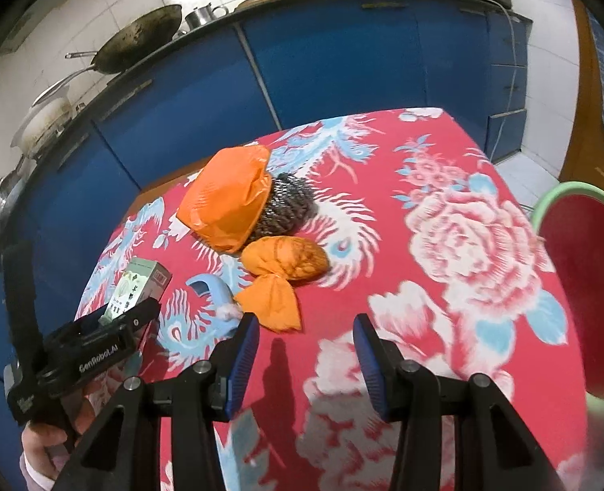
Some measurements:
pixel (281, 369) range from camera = 0.135 m
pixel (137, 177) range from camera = 0.499 m
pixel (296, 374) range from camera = 0.131 m
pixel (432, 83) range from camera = 0.563 m
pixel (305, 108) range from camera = 0.542 m
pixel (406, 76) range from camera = 0.536 m
